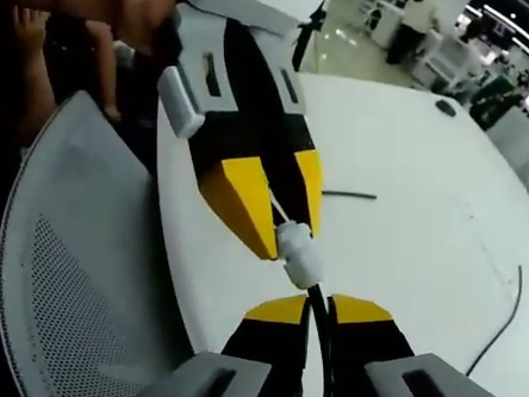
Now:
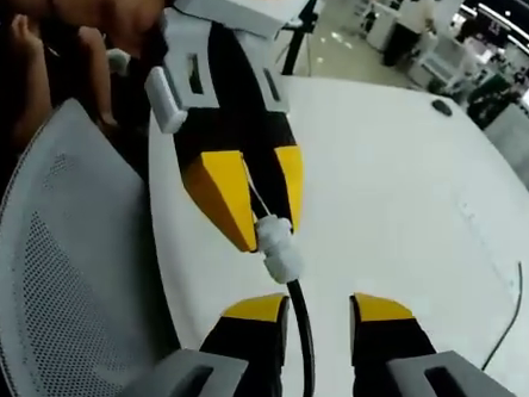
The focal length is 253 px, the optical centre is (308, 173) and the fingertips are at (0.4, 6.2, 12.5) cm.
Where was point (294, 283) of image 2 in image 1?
[315, 288]
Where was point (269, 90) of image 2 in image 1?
[287, 91]
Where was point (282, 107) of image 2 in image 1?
[300, 109]
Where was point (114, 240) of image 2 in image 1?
[123, 236]
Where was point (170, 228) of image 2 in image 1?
[179, 225]
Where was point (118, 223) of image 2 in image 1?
[126, 219]
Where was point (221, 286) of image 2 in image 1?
[229, 286]
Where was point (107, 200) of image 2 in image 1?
[116, 196]
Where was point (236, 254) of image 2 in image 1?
[253, 259]
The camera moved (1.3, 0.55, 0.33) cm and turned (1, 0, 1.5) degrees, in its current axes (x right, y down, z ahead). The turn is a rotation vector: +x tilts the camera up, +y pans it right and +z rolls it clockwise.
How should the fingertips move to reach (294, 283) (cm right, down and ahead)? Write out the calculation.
In image 1: (315, 288)
Lens distortion: too large to triangulate
Depth ≈ 11.5 cm
Right of the camera ≈ -0.7 cm
Down from the camera ≈ 5.3 cm
From the fingertips = (right, down, depth) − fingertips = (-0.7, 5.3, 11.5) − (0.4, 6.2, 12.5) = (-1.1, -0.9, -1.0) cm
Is that point where the fingertips would close? yes
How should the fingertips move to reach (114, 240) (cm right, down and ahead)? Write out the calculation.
In image 1: (123, 236)
Lens distortion: too large to triangulate
Depth ≈ 22.0 cm
Right of the camera ≈ -22.3 cm
Down from the camera ≈ 7.7 cm
From the fingertips = (right, down, depth) − fingertips = (-22.3, 7.7, 22.0) − (0.4, 6.2, 12.5) = (-22.7, 1.5, 9.5) cm
Is that point where the fingertips would close? no
